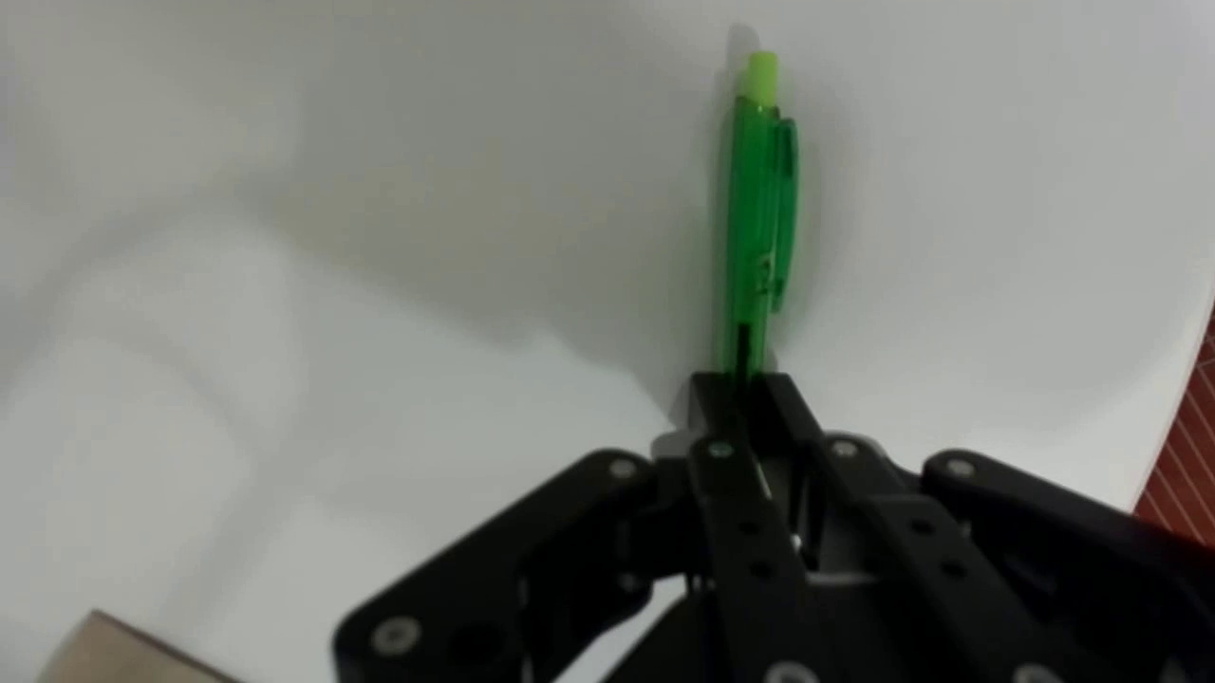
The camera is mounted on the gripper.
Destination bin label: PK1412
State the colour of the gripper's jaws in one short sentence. The gripper's jaws are black.
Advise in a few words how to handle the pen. Grip gently around the barrel.
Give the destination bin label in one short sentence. The destination bin label is PK1412.
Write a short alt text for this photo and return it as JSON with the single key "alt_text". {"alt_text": "A black gripper holding a pen against a plain pale surface, seen from above."}
So how long's the slim green pen at [755, 208]? In cm, please. 7.1
What's the minimum gripper opening that fits around the slim green pen at [755, 208]? In cm, please. 1.5
